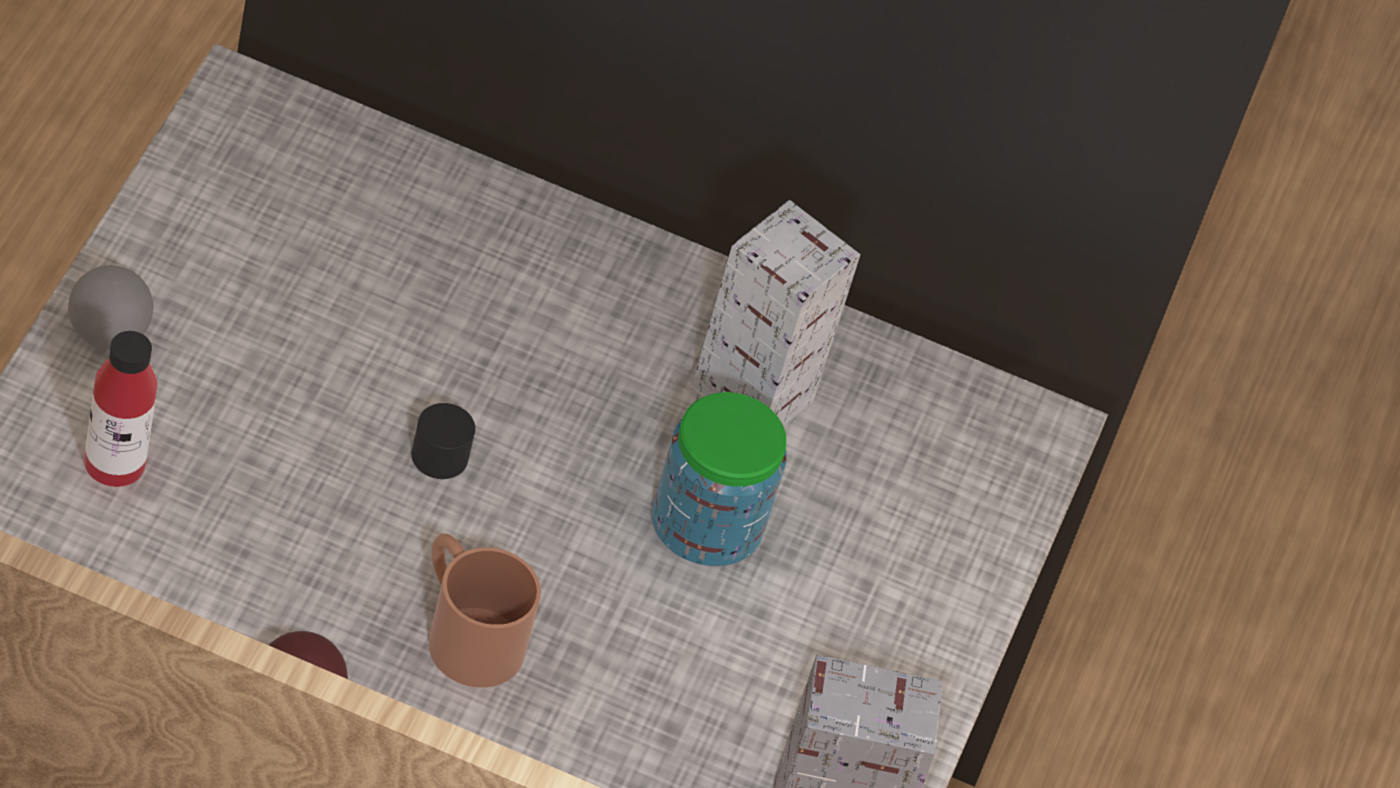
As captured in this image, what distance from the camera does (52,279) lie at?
456.6 cm

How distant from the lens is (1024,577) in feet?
12.208

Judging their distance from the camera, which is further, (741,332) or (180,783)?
(741,332)

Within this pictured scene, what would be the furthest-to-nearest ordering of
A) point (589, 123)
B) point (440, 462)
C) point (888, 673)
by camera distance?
point (589, 123)
point (440, 462)
point (888, 673)

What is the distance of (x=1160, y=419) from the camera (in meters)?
4.704

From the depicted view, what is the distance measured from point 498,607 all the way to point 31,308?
1.079 metres

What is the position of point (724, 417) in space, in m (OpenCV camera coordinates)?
(0.018, 0.017, 3.618)

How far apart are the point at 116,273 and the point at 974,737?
3.422 feet

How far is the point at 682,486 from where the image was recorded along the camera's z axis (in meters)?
3.614

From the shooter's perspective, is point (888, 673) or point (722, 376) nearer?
point (888, 673)

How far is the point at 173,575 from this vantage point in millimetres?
3579

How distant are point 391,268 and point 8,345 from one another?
0.816 m

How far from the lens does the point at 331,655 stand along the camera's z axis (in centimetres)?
348.5

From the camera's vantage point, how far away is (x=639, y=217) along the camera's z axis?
158.14 inches

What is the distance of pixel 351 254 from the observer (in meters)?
3.800

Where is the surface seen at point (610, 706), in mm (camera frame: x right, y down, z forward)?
(-66, 230, 3577)

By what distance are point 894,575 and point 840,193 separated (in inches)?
14.44
